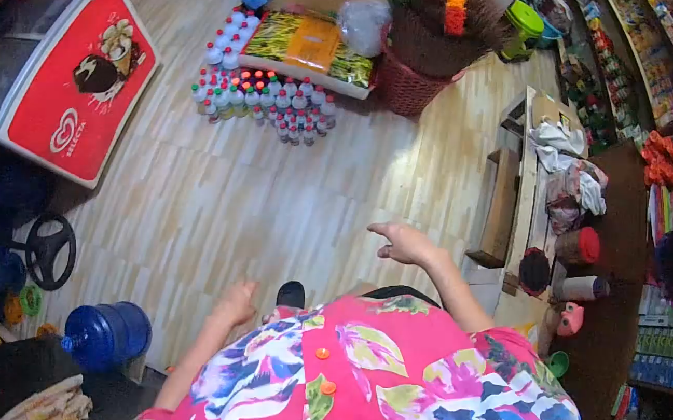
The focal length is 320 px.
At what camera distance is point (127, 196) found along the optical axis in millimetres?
1241

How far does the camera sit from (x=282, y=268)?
4.225ft

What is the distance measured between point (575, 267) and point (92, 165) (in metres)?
2.126

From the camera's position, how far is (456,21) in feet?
2.149

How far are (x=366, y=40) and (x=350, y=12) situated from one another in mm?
145

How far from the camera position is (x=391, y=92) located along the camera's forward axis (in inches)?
54.71

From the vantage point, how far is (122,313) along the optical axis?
98.1 centimetres

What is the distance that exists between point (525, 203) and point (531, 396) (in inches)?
44.61

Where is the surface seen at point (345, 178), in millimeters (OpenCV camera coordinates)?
(42, -140, 1412)

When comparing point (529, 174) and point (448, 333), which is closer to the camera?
point (448, 333)

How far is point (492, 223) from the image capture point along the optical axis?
1330 millimetres

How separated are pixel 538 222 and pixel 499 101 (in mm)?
840

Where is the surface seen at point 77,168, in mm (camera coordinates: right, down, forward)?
(-1080, -211, 1010)

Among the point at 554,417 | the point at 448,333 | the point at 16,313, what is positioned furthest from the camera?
the point at 16,313

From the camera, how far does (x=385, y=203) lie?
1.399 metres

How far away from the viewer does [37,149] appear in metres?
0.770

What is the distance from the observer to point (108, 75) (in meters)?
1.009

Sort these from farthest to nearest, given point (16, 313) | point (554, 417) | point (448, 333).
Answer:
point (16, 313) > point (448, 333) > point (554, 417)

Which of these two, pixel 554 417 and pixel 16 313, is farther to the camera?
pixel 16 313

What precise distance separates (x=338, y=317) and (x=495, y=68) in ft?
6.358

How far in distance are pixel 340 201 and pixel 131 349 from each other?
1.101 metres

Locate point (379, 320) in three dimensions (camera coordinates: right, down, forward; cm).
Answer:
(4.5, 11.0, 30.7)
